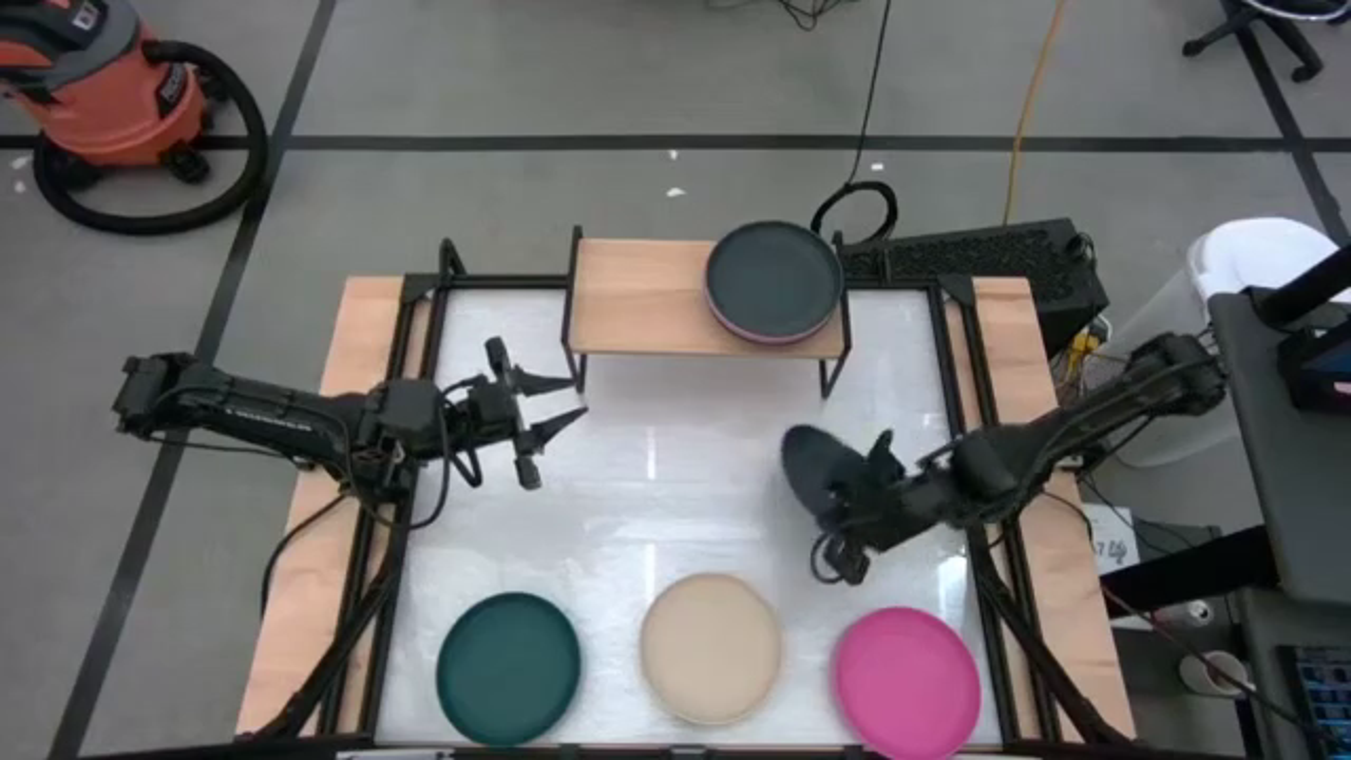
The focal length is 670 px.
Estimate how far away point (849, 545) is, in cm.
74.9
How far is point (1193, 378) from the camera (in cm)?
68.9
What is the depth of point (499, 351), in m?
0.78
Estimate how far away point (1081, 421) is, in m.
0.66
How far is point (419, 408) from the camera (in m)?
0.69
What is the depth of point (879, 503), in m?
0.67
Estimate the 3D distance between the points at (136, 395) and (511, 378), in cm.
40.6
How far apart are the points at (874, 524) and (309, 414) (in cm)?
62.3
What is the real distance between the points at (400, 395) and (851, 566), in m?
0.52
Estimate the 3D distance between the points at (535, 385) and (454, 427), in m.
0.10
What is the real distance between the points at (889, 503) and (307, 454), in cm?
71.4
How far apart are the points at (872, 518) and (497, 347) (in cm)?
45.7
